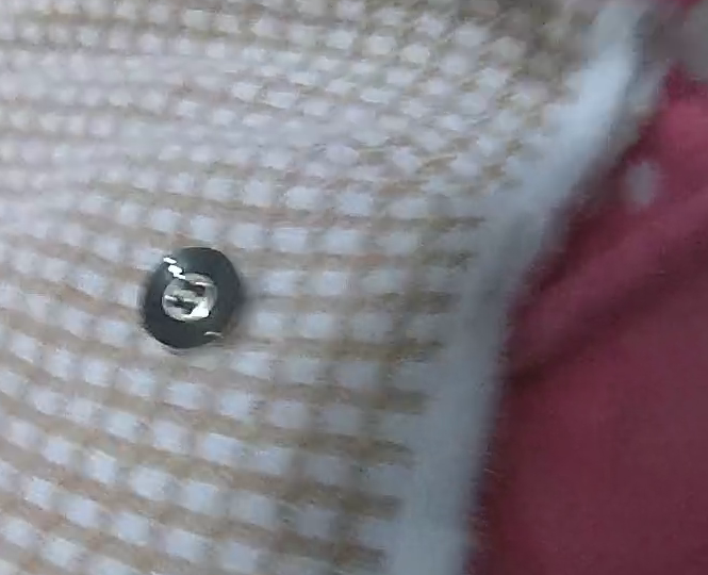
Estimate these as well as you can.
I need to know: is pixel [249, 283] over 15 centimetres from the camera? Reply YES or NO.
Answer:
YES
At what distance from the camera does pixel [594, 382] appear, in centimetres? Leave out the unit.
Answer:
17.3
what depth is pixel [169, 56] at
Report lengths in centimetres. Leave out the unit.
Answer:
25.0
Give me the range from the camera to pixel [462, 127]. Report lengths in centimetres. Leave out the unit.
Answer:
22.3
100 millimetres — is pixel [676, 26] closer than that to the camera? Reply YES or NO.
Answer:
NO
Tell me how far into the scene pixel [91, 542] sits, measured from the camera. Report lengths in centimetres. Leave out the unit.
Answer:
15.8
